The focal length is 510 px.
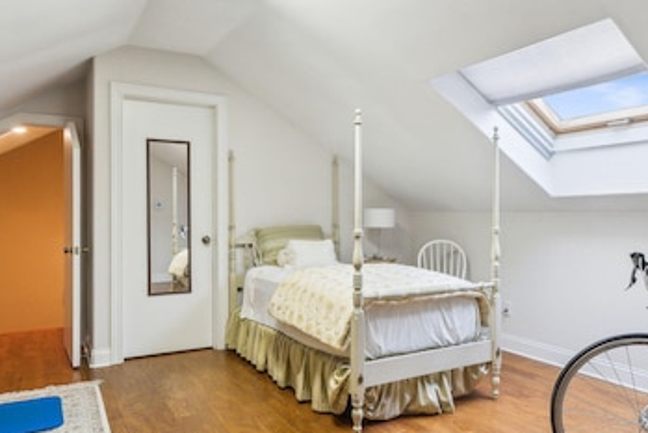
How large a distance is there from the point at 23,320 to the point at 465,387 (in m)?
5.43

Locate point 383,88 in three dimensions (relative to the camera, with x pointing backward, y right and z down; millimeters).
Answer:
(-3579, 431, -906)

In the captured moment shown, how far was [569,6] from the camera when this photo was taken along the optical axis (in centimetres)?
220

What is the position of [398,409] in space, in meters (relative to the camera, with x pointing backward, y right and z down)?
(-2.95, 0.44, 1.10)

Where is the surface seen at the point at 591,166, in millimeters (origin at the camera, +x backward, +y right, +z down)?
(-3347, 1823, -342)

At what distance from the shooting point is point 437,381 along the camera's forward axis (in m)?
3.05

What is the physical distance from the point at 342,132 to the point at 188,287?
1.87 m

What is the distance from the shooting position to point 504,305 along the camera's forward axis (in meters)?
4.22

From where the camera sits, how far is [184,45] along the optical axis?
4.19 m

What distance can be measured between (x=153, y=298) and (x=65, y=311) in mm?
817

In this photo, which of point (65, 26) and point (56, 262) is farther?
point (56, 262)

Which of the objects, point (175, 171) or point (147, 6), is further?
point (175, 171)

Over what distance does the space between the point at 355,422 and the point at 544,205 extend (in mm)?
2157

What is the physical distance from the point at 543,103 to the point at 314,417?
2.53 m

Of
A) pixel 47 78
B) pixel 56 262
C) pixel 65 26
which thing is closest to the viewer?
pixel 65 26

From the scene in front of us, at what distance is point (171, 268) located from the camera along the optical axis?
174 inches

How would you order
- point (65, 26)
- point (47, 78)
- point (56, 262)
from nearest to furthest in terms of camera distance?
point (65, 26) → point (47, 78) → point (56, 262)

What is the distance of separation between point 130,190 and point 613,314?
3.76 metres

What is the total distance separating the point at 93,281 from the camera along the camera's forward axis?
4.12 metres

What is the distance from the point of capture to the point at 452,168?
4003mm

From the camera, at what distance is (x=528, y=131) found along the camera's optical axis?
140 inches

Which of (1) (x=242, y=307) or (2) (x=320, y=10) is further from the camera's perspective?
(1) (x=242, y=307)

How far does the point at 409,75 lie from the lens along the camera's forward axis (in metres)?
3.28
